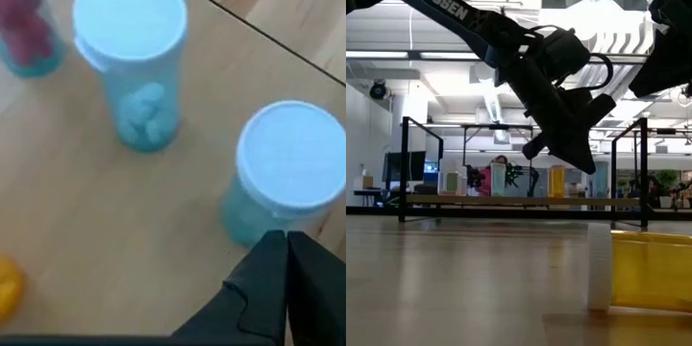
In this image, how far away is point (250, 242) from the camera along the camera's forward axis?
0.14 metres

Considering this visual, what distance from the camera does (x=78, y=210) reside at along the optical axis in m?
0.15

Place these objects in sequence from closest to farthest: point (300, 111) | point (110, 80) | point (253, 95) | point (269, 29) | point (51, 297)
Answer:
point (300, 111), point (110, 80), point (51, 297), point (253, 95), point (269, 29)

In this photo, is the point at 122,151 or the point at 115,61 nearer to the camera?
the point at 115,61

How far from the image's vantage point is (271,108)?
0.09 meters

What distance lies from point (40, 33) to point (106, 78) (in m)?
0.05

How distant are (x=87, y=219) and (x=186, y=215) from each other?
32 mm

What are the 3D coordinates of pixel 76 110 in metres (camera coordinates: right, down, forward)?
(-0.033, -0.022, 0.160)

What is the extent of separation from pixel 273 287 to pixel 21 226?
3.91 inches

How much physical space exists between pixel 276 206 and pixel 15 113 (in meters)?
0.11

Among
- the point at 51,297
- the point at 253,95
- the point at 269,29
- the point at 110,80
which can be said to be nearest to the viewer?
the point at 110,80

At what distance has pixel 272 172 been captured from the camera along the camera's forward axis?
0.295 ft

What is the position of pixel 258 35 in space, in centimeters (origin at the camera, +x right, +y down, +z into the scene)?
(3.4, -5.6, 17.0)

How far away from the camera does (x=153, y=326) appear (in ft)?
0.45

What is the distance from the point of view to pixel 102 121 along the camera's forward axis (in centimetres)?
15.9

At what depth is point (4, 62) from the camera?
0.16 metres

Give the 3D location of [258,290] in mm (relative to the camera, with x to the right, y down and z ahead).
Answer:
(15, 20, 71)

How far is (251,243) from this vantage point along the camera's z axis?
140 mm

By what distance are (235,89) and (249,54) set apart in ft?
0.05

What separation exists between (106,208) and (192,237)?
1.19 inches

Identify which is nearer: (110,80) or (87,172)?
(110,80)

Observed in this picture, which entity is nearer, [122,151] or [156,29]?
[156,29]

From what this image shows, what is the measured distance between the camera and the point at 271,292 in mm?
70
